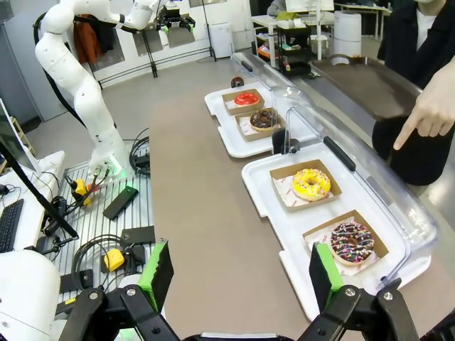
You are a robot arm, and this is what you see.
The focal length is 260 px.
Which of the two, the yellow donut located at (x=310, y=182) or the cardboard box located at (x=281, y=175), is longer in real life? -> the cardboard box
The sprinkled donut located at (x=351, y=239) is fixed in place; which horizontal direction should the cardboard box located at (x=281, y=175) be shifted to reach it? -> right
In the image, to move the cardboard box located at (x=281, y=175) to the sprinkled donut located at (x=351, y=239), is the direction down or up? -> down
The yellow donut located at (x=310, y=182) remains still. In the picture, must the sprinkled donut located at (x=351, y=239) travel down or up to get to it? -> up
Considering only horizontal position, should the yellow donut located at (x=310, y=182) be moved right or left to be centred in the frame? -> left
